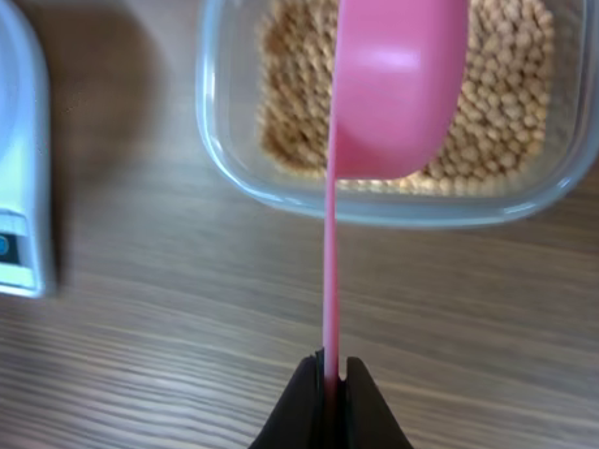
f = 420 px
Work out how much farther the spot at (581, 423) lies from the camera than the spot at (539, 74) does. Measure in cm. 3.6 cm
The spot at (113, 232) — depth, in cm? 30.4 cm
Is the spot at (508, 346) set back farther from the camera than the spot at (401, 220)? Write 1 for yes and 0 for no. 1
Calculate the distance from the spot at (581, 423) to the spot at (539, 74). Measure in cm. 18.0 cm
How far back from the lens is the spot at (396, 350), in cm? 24.1 cm
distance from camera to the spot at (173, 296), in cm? 29.1 cm
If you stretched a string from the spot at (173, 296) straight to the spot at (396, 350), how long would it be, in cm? 15.1 cm
